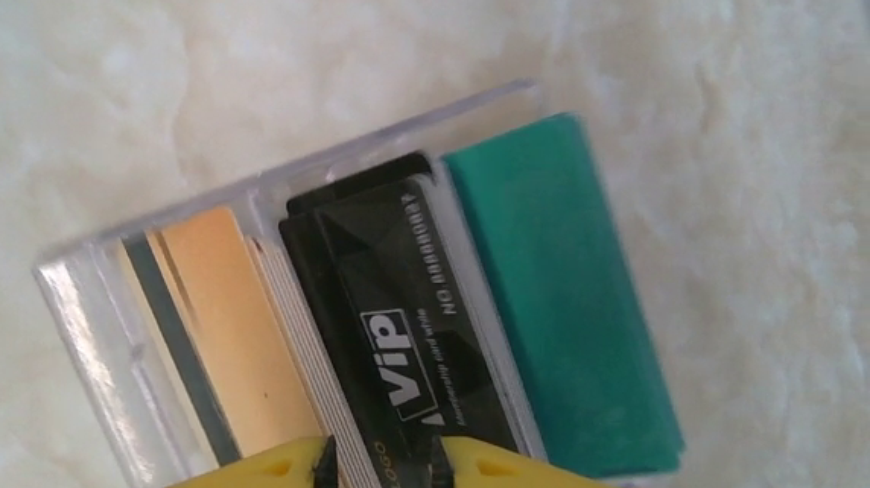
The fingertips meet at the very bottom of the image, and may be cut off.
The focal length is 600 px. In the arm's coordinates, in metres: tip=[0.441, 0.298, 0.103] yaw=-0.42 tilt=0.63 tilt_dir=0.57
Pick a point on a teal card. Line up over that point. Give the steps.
Teal card: pixel (558, 295)
Going straight down, the gripper lands at: (329, 422)
Error right in the image ≈ 0.051 m
Error up in the image ≈ 0.025 m
Image right, in the arm's axes = (cos(yaw), sin(yaw)) = (cos(-0.42), sin(-0.42)) = (0.913, -0.408)
Image up, in the arm's axes = (-sin(yaw), cos(yaw)) = (0.408, 0.913)
Move = error right × image right + error up × image up = 0.051 × (0.913, -0.408) + 0.025 × (0.408, 0.913) = (0.057, 0.002) m
Goal = tip + move = (0.441, 0.298) + (0.057, 0.002) = (0.498, 0.300) m
Length of the move = √(0.057² + 0.002²) = 0.057 m
Lined up already (within 0.02 m)? 0.057 ≥ 0.02, so no
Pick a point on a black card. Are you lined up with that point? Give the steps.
Black card: pixel (391, 310)
Going straight down, the gripper lands at: (329, 422)
Error right in the image ≈ 0.018 m
Error up in the image ≈ 0.022 m
Image right, in the arm's axes = (cos(yaw), sin(yaw)) = (cos(-0.42), sin(-0.42)) = (0.913, -0.408)
Image up, in the arm's axes = (-sin(yaw), cos(yaw)) = (0.408, 0.913)
Move = error right × image right + error up × image up = 0.018 × (0.913, -0.408) + 0.022 × (0.408, 0.913) = (0.025, 0.013) m
Goal = tip + move = (0.441, 0.298) + (0.025, 0.013) = (0.466, 0.311) m
Length of the move = √(0.025² + 0.013²) = 0.028 m
Lined up (within 0.02 m)? 0.028 ≥ 0.02, so no
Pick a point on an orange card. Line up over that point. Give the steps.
Orange card: pixel (231, 326)
Going straight down, the gripper lands at: (329, 422)
Error right in the image ≈ -0.018 m
Error up in the image ≈ 0.019 m
Image right, in the arm's axes = (cos(yaw), sin(yaw)) = (cos(-0.42), sin(-0.42)) = (0.913, -0.408)
Image up, in the arm's axes = (-sin(yaw), cos(yaw)) = (0.408, 0.913)
Move = error right × image right + error up × image up = -0.018 × (0.913, -0.408) + 0.019 × (0.408, 0.913) = (-0.009, 0.025) m
Goal = tip + move = (0.441, 0.298) + (-0.009, 0.025) = (0.432, 0.323) m
Length of the move = √((-0.009)² + 0.025²) = 0.027 m
Lined up already (within 0.02 m)? 0.027 ≥ 0.02, so no
